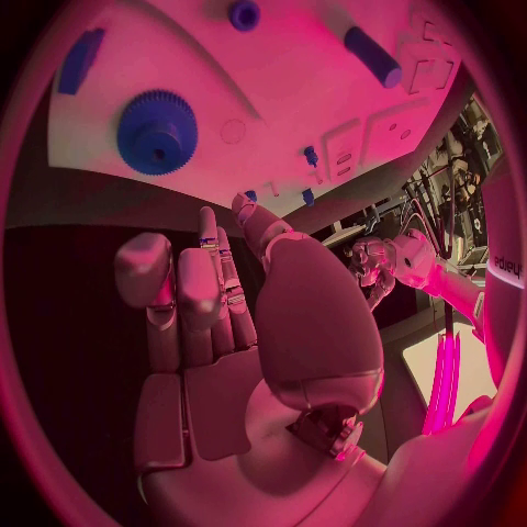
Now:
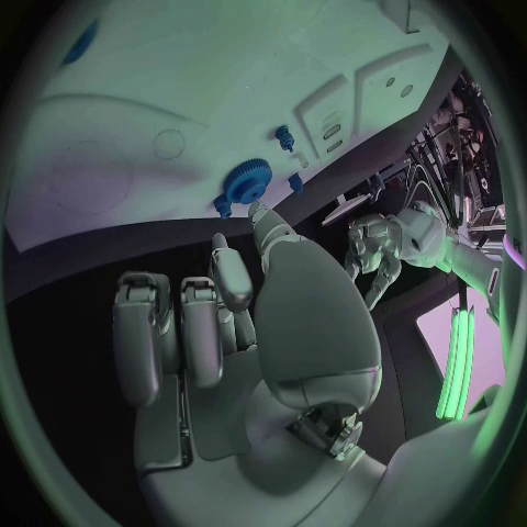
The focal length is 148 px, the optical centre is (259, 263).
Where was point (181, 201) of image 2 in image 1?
[219, 185]
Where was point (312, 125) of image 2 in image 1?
[331, 151]
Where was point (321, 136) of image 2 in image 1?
[335, 161]
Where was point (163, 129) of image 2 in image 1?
[235, 117]
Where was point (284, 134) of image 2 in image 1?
[311, 153]
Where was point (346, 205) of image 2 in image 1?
[342, 233]
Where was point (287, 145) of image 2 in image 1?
[312, 161]
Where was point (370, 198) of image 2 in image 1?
[365, 229]
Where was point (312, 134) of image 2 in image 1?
[330, 158]
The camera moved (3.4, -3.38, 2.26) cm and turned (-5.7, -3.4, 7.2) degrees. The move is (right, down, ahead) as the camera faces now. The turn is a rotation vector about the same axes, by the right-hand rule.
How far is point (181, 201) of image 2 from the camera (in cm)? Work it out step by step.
In image 1: (219, 185)
Lens distortion: too large to triangulate
Estimated depth ≈ 14.2 cm
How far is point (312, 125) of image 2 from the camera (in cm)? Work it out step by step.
In image 1: (331, 151)
Lens distortion: too large to triangulate
Estimated depth ≈ 11.6 cm
